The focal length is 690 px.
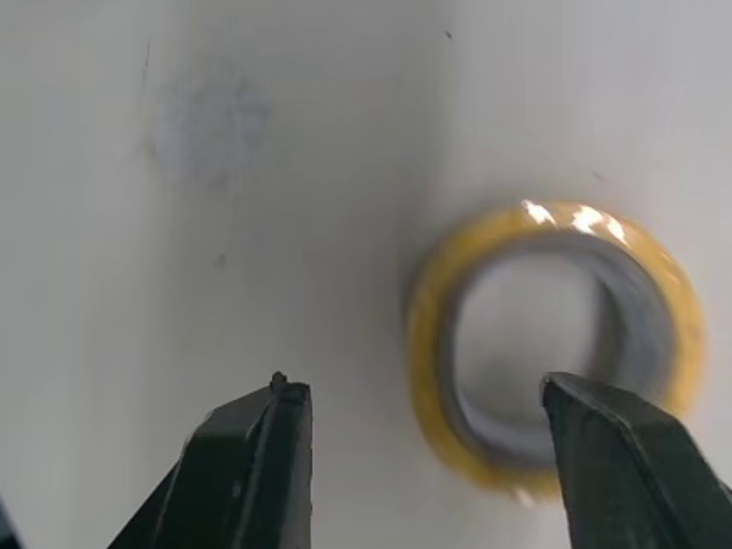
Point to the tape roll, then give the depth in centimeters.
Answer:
(429,323), 10.5 centimeters

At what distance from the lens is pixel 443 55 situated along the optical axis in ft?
0.353

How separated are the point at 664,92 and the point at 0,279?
0.111m

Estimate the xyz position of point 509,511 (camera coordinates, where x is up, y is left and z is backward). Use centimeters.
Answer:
(-3.7, -2.2, -10.3)

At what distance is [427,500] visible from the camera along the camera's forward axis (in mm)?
104

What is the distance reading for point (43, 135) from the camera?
11.5cm

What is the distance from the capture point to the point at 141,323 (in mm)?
115

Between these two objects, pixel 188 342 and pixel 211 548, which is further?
pixel 188 342

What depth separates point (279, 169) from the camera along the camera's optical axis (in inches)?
4.37

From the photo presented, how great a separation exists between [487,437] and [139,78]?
79mm

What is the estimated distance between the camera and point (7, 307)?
0.386 ft

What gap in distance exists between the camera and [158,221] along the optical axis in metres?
0.114

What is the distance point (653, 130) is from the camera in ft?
0.339

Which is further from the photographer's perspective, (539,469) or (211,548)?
(539,469)

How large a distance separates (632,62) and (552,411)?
0.054m

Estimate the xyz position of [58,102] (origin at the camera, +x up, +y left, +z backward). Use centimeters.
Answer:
(2.8, 5.0, -11.5)

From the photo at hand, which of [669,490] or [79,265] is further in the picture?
[79,265]

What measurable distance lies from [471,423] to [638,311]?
0.031 metres
